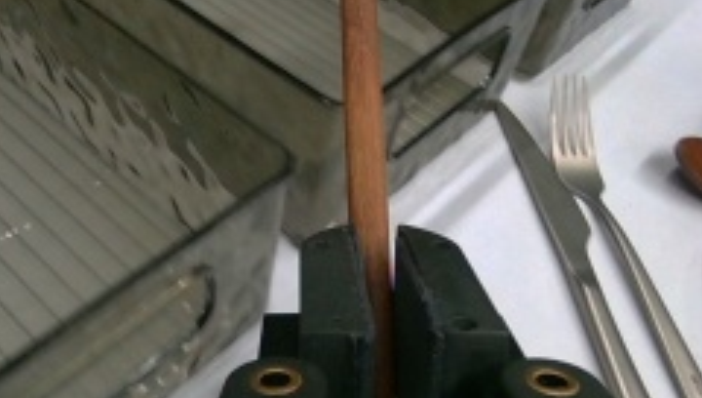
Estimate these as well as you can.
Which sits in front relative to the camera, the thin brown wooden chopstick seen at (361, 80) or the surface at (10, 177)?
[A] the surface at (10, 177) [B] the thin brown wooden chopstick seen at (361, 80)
B
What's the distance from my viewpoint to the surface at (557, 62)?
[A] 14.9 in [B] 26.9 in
A
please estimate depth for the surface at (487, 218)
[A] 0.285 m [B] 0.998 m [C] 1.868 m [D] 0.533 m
A
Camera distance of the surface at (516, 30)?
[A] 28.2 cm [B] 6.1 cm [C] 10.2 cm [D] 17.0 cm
A
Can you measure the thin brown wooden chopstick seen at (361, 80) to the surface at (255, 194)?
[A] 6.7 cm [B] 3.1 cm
A
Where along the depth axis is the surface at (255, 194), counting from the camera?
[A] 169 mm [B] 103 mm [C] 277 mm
A
